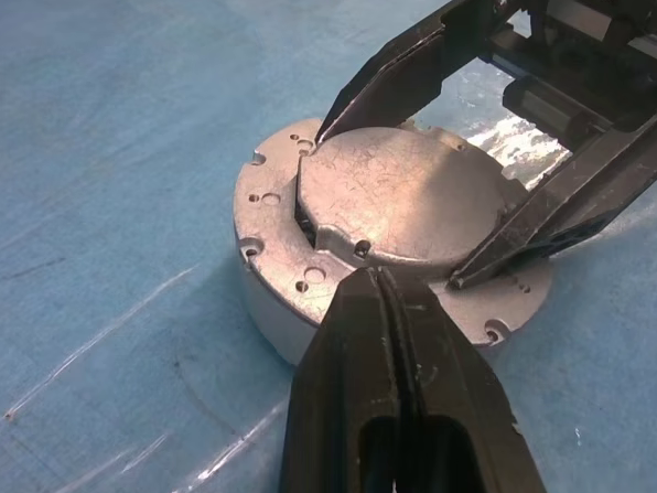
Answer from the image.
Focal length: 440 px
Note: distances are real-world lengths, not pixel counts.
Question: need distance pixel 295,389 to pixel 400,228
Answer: 6 centimeters

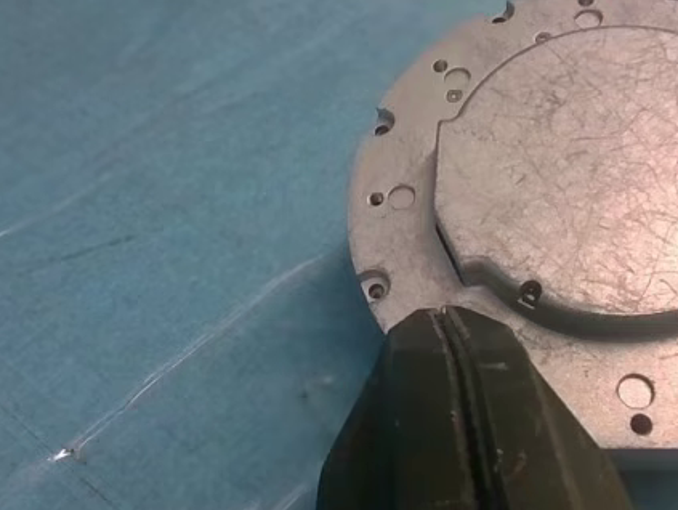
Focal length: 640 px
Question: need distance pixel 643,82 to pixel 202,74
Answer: 14 centimeters

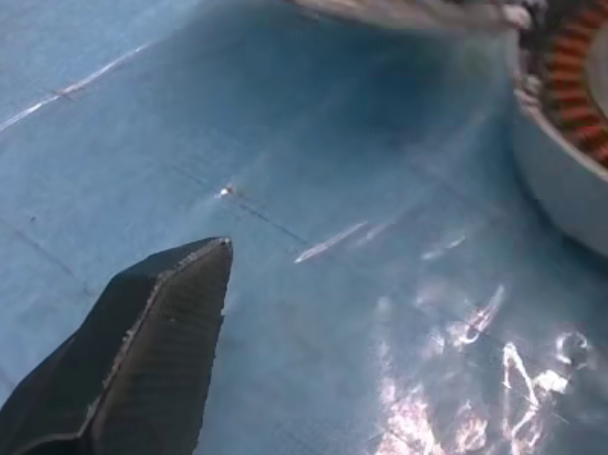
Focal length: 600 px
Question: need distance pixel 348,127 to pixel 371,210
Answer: 3 centimeters

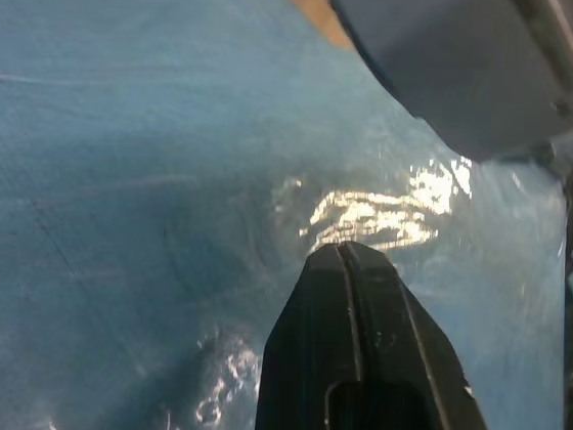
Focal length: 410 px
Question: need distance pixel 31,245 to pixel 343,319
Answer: 11 centimeters

